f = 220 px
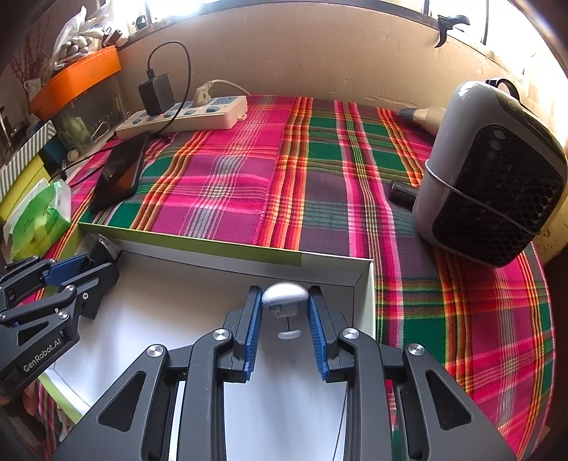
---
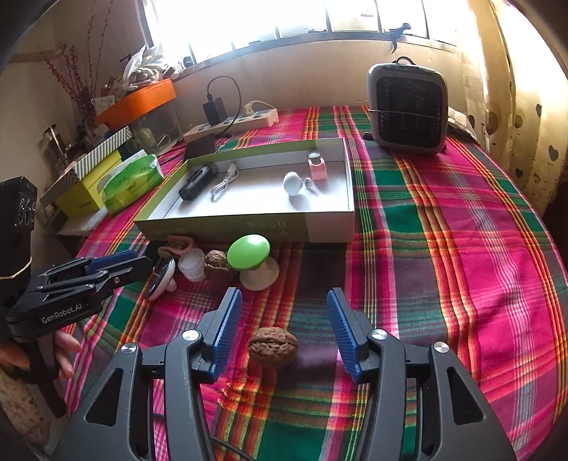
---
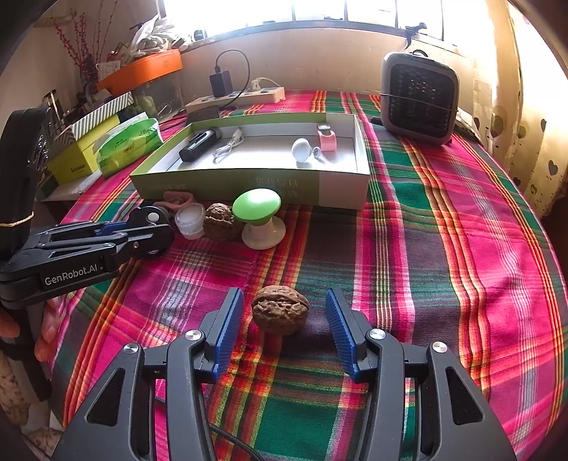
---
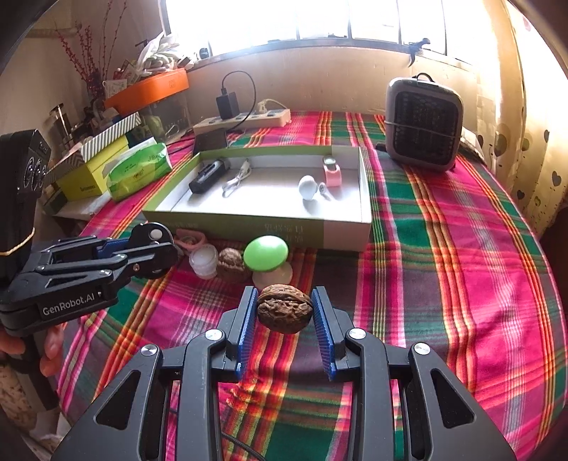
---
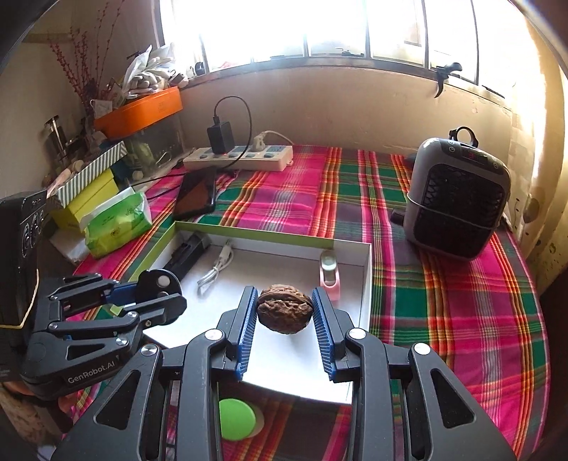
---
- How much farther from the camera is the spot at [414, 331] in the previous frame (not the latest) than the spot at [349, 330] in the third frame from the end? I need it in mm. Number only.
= 48
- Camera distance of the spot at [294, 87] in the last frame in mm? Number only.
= 426
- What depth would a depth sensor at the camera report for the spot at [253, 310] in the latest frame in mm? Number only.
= 102
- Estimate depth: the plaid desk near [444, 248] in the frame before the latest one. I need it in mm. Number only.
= 170
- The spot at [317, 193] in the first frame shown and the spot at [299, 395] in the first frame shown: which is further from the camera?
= spot at [317, 193] in the first frame shown
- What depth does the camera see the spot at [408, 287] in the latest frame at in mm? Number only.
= 198
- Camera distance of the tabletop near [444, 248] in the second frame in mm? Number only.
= 153
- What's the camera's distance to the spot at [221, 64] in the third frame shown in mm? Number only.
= 487
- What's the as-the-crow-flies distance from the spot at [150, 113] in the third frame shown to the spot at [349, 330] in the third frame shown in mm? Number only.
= 695
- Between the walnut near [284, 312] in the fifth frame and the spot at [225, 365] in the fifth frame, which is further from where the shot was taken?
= walnut near [284, 312] in the fifth frame
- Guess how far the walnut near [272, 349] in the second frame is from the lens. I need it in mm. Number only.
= 113
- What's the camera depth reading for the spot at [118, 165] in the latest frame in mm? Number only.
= 476
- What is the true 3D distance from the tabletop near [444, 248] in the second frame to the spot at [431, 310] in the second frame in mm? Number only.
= 61
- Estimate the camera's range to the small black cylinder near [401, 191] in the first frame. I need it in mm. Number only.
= 176
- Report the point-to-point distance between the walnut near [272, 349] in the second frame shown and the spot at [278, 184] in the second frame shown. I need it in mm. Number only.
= 197
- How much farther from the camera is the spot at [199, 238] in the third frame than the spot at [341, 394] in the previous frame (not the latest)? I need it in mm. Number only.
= 62
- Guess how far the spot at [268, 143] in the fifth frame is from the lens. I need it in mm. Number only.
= 494
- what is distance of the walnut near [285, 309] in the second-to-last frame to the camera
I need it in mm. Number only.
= 105
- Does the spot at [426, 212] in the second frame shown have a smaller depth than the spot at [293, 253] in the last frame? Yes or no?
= yes
